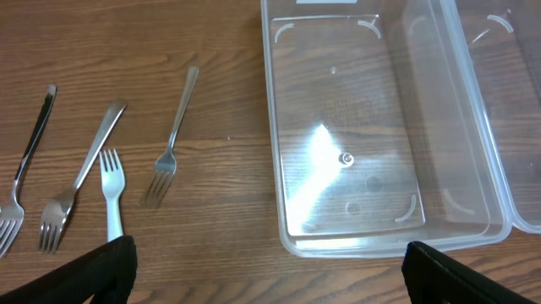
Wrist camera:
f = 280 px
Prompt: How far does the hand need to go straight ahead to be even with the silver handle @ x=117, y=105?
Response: About 25.5 centimetres along the axis.

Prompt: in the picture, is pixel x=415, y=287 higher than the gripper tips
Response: No.

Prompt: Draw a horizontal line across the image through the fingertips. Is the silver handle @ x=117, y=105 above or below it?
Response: The silver handle @ x=117, y=105 appears above the fingertips in the image.

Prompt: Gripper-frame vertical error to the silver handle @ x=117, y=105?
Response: Go 2.4 centimetres down.

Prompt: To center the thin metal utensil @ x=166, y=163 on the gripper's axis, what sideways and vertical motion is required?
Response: It's 12.1 centimetres left and 7.9 centimetres down.

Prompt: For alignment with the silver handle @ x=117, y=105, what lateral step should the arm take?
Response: It's 18.9 centimetres left.

